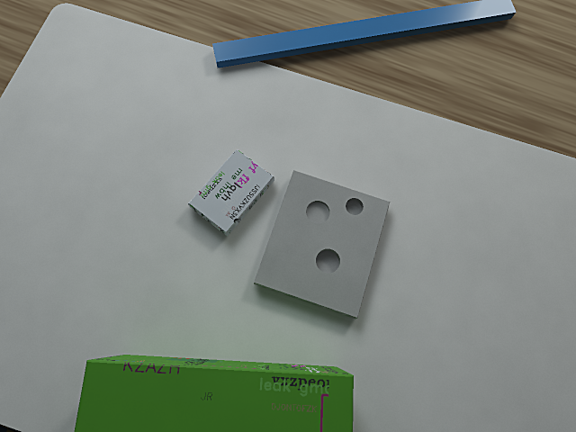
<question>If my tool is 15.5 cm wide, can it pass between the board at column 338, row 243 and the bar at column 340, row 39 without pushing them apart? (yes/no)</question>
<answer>No</answer>
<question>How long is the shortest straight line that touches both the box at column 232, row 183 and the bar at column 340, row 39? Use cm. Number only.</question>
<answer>7.7</answer>
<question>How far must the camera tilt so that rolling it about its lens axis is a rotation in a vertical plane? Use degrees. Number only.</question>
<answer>74</answer>
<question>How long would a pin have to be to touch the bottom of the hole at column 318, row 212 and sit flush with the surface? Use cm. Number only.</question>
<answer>0.3</answer>
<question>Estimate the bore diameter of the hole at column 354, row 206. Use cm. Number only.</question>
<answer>1.3</answer>
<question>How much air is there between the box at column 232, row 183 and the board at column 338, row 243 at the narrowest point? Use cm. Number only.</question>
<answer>1.1</answer>
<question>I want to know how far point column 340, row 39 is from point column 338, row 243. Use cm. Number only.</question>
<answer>17.0</answer>
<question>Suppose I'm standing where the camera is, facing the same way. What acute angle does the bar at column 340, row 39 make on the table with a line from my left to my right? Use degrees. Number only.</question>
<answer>13</answer>
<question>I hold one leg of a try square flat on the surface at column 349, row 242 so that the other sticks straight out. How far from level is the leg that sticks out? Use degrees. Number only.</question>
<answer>90</answer>
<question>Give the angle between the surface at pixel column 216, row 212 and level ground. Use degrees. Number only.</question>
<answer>0</answer>
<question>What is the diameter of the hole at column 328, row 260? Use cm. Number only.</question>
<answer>1.7</answer>
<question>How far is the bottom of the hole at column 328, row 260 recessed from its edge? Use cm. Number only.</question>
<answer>0.6</answer>
